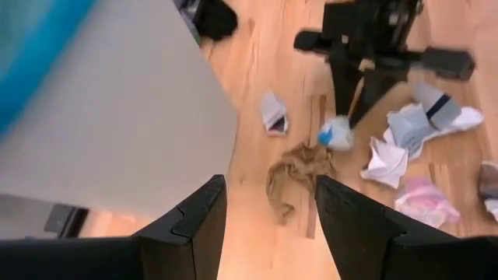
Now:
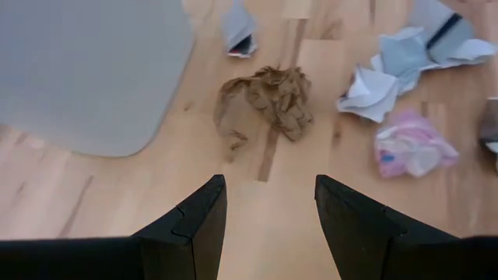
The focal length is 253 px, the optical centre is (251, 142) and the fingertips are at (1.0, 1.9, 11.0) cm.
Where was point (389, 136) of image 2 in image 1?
[404, 202]
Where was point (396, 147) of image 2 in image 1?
[411, 212]
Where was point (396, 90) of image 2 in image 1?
[406, 159]
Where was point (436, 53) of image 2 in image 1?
[436, 120]
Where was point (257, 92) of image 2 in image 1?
[297, 168]
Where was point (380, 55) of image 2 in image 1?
[390, 130]
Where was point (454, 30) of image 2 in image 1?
[446, 106]
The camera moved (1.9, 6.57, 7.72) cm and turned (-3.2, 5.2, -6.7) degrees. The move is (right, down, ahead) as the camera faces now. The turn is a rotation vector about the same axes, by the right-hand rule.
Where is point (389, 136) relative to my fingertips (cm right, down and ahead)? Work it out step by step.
Match in image 1: (404, 202)
Lens distortion: small
With the camera's turn undone = (404, 202) rotated by (3.2, -5.2, 6.7) degrees = (366, 200)
Disparity in y = 200 − 136 = 64 px
Pixels from centre = 200 − 142 = 58 px
Depth = (focal length × move down − pixels from centre × move ahead) / disparity = (253 × 6.57 − 58 × 7.72) / 64 = (1662.21 − 447.76) / 64 = 1214.45 / 64 = 19.0 cm
Right of the camera = (x − centre x) × depth / focal length = (389 − 251) × 19.0 / 253 = 10.4 cm
Down from the camera = (y − centre y) × depth / focal length = (136 − 142) × 19.0 / 253 = -0.5 cm
From the fingertips = (right, down, depth) − fingertips = (10.4, -0.5, 19.0) − (1.0, 1.9, 11.0) = (9.4, -2.4, 8.0) cm
Between the fingers? no
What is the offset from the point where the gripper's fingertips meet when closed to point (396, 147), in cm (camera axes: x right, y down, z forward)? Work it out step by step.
Match in image 1: (411, 212)
Lens distortion: small
With the camera's turn undone = (411, 212) rotated by (3.2, -5.2, 6.7) degrees = (371, 210)
Disparity in y = 210 − 147 = 63 px
Pixels from centre = 210 − 142 = 68 px
Depth = (focal length × move down − pixels from centre × move ahead) / disparity = (253 × 6.57 − 68 × 7.72) / 63 = (1662.21 − 524.96) / 63 = 1137.25 / 63 = 18.1 cm
Right of the camera = (x − centre x) × depth / focal length = (396 − 251) × 18.1 / 253 = 10.4 cm
Down from the camera = (y − centre y) × depth / focal length = (147 − 142) × 18.1 / 253 = 0.4 cm
From the fingertips = (right, down, depth) − fingertips = (10.4, 0.4, 18.1) − (1.0, 1.9, 11.0) = (9.4, -1.5, 7.1) cm
Between the fingers? no
